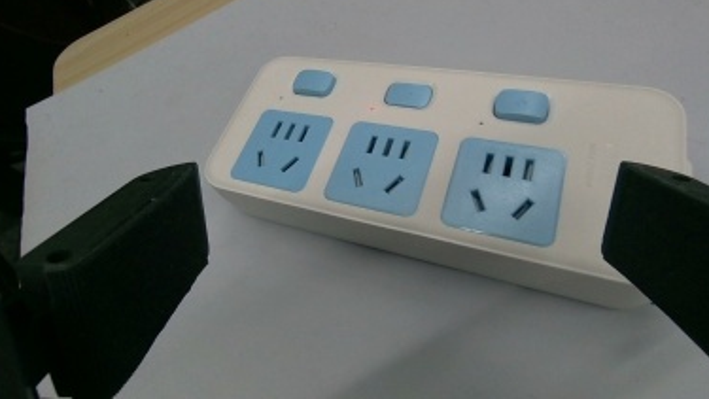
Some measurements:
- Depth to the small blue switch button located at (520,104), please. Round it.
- 14cm
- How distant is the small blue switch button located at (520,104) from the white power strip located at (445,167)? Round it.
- 3cm
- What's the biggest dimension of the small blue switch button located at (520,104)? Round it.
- 2cm
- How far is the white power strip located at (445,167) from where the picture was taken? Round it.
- 14cm
